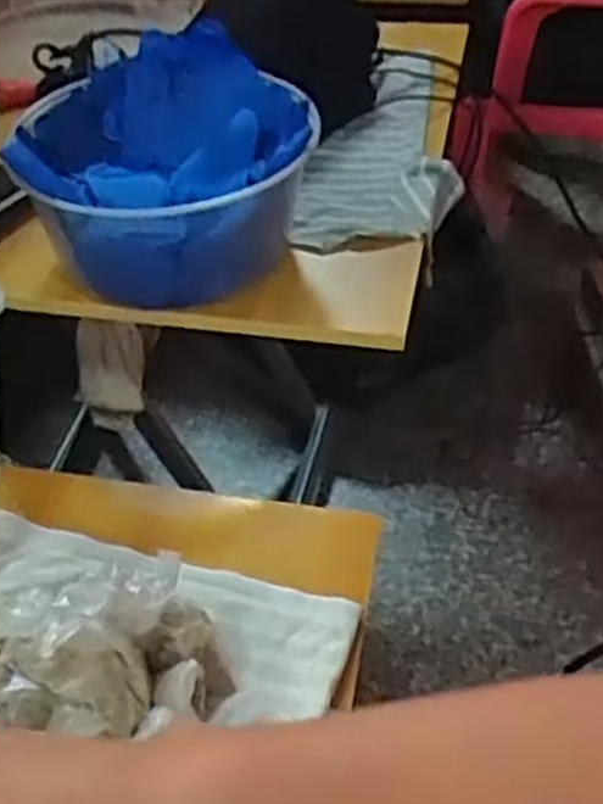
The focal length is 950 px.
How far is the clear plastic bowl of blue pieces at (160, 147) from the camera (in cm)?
72.9
